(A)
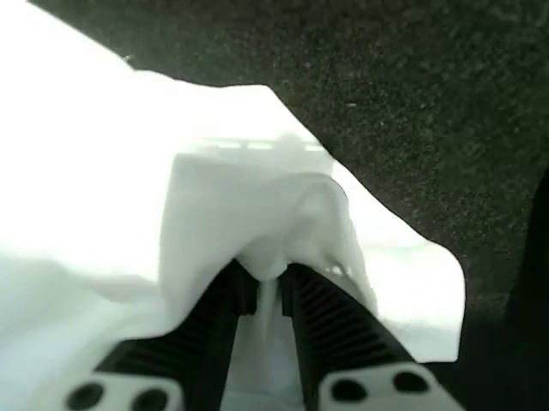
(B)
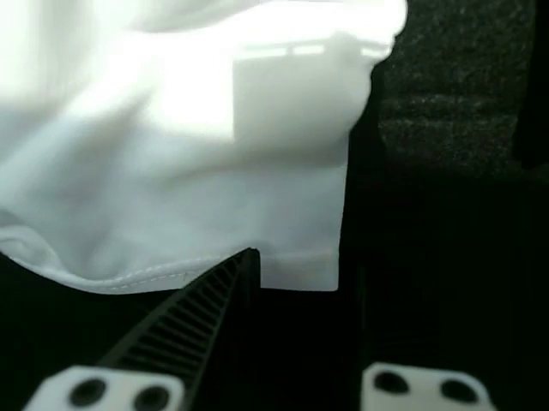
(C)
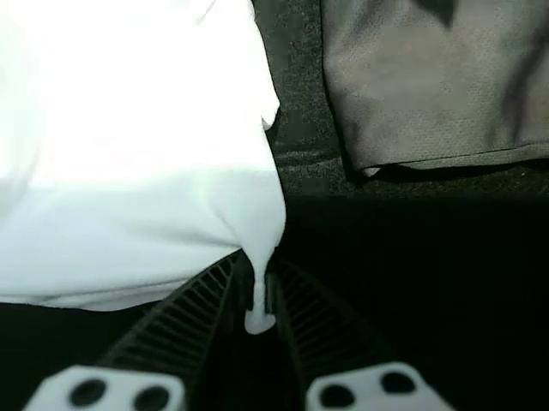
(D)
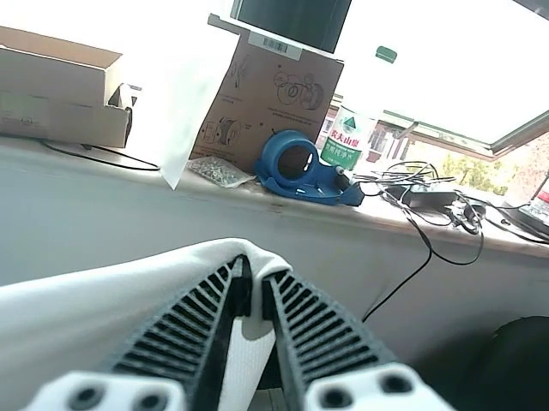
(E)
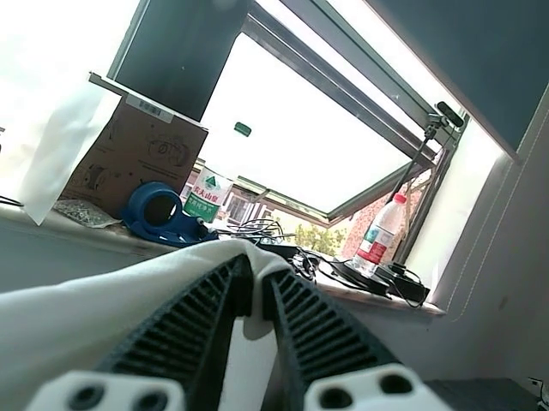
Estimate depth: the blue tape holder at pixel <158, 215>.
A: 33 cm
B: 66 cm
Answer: B
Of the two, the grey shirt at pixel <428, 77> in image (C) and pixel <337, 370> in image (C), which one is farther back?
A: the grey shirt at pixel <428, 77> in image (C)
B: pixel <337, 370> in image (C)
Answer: A
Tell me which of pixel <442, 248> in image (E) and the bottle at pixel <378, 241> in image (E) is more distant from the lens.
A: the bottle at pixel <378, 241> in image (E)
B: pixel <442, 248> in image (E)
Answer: B
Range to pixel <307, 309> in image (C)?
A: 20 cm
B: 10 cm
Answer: B
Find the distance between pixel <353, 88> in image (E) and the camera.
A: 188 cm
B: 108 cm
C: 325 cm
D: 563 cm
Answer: B
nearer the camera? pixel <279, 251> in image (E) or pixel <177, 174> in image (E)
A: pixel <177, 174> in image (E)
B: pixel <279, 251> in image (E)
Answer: A
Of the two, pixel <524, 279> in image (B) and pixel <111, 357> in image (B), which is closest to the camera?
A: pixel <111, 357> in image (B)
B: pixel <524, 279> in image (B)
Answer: A
